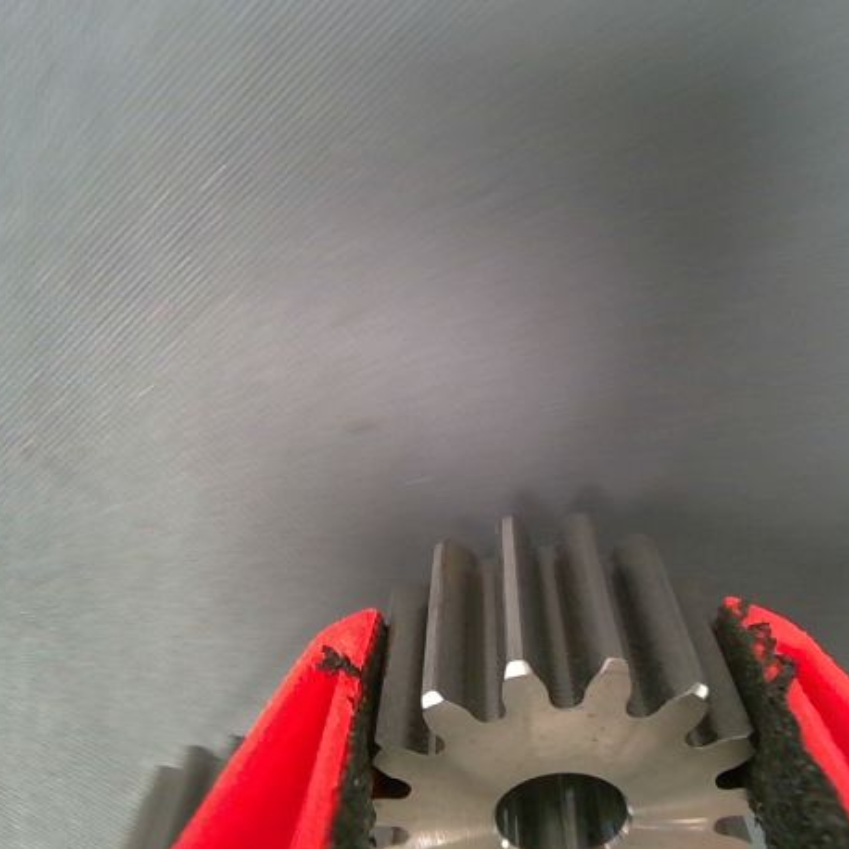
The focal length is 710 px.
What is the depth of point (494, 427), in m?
0.108
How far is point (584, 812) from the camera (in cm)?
8.6
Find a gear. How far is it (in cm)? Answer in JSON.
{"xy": [564, 722], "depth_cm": 7.4}
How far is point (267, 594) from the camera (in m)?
0.114
